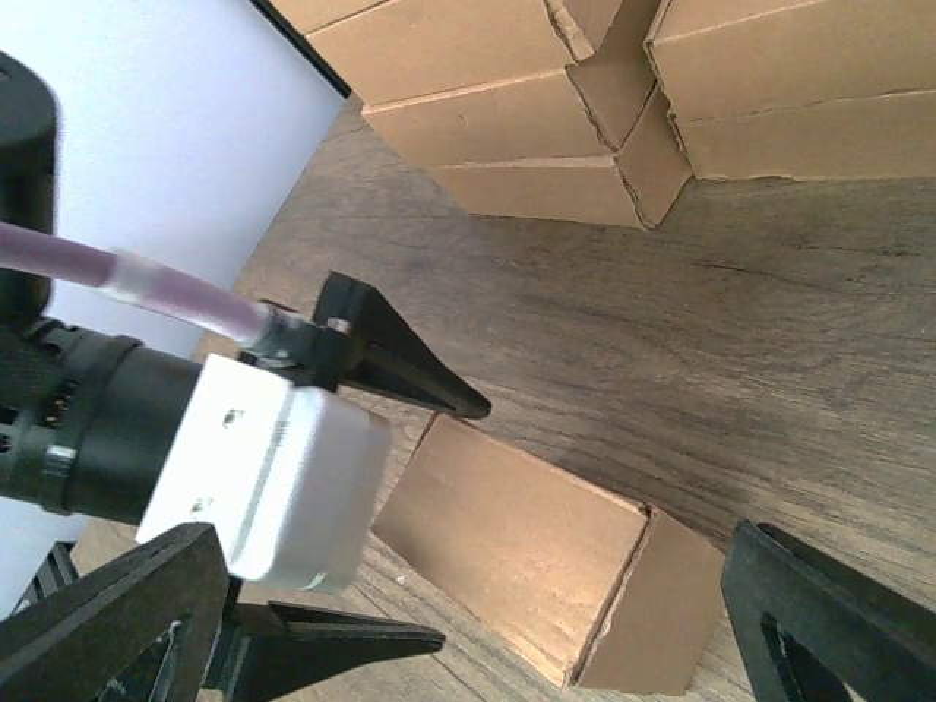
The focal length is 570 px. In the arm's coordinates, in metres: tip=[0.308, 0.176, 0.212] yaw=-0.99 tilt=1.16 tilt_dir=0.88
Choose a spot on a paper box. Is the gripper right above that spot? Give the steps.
Paper box: at (401, 50)
Going straight down, the gripper lands at: (755, 677)
Offset right in the image: about -0.071 m
Offset up in the image: about 0.304 m
Image right, in the arm's axes = (cos(yaw), sin(yaw)) = (cos(-0.99), sin(-0.99)) = (0.549, -0.836)
Image up, in the arm's axes = (-sin(yaw), cos(yaw)) = (0.836, 0.549)
Move = offset right * image right + offset up * image up = -0.071 * (0.549, -0.836) + 0.304 * (0.836, 0.549) = (0.215, 0.226) m
New position = tip + move = (0.308, 0.176) + (0.215, 0.226) = (0.523, 0.402) m
Distance to move = sqrt(0.215^2 + 0.226^2) = 0.312 m
Lined up (within 0.02 m)? 0.312 >= 0.02, so no
